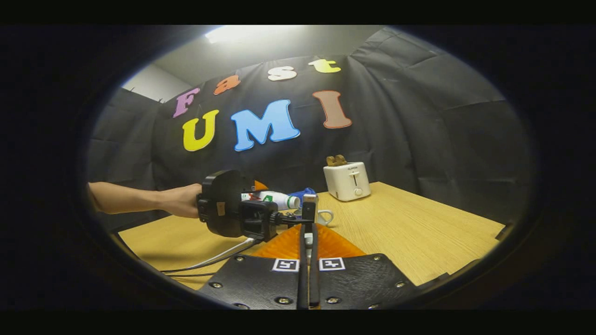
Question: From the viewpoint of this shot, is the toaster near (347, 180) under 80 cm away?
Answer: Yes

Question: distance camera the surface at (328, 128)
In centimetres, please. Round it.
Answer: 64

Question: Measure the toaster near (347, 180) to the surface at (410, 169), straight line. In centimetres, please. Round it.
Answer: 48

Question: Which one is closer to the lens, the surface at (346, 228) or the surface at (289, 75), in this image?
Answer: surface at (346, 228)

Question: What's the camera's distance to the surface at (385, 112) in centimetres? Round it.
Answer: 57

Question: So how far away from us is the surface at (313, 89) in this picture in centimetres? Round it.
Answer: 60

